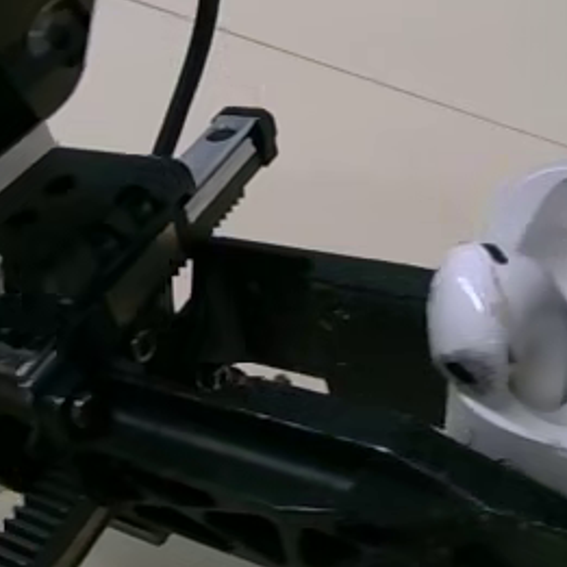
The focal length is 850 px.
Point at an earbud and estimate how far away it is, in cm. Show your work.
Pixel: (502, 331)
Edges: (492, 397), (511, 255)
Size in pixels = sqrt((511 - 492)**2 + (397 - 255)**2) = 143 px
Actual size ~ 1.7 cm
Depth = focal length * actual size / size in pixels = 850 * 1.7 / 143 = 10.1 cm
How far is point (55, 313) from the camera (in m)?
0.124
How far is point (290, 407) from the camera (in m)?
0.110
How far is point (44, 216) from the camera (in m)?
0.141
